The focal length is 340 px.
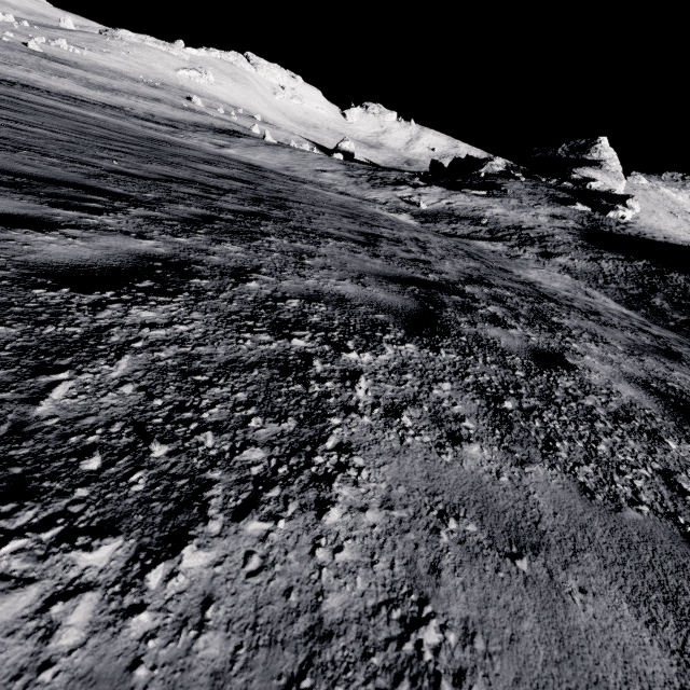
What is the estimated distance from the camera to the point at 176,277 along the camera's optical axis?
7.12 feet

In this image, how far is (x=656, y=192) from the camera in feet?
187

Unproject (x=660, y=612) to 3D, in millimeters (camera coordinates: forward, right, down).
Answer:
(936, 855, 727)

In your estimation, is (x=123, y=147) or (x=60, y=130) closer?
(x=60, y=130)

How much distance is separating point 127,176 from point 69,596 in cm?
666

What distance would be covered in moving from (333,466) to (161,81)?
104299mm

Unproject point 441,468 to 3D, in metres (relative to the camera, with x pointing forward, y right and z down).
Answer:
(1.23, 0.34, 0.44)

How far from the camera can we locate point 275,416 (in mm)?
1229

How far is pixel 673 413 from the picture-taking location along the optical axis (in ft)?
8.55

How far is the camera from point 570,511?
1220 millimetres

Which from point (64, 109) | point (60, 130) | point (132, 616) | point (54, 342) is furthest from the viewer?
point (64, 109)

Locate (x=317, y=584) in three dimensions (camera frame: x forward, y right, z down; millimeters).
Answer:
(745, -59, 518)

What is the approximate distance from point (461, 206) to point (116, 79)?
213 ft

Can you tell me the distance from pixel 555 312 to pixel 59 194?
22.0 feet

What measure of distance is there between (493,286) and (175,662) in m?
6.76

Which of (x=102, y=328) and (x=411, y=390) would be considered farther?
(x=411, y=390)

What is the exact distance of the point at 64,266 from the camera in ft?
6.04

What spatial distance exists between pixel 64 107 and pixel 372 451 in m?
28.0

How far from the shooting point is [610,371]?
10.5ft

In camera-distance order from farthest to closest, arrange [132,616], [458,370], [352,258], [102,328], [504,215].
[504,215]
[352,258]
[458,370]
[102,328]
[132,616]

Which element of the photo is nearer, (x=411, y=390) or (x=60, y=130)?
(x=411, y=390)

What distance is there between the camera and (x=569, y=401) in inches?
86.8

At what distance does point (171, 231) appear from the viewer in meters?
3.19
